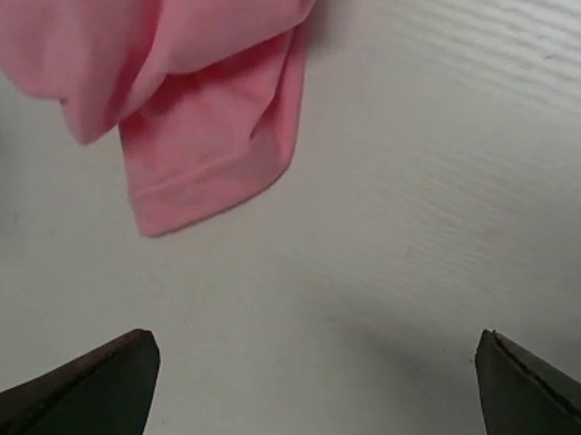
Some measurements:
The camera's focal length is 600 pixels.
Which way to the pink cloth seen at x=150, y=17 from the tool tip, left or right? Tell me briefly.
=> The pink cloth is positioned to the gripper's left.
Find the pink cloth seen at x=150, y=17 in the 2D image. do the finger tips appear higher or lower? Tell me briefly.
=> In the 2D image, the finger tips appear lower than the pink cloth seen at x=150, y=17.
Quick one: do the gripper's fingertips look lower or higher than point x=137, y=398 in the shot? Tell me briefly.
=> In the shot, the gripper's fingertips appear higher than point x=137, y=398.
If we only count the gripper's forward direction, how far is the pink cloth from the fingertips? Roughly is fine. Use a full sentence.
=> In the gripper's forward direction, the gap from the tips to the pink cloth measures 134 millimeters.
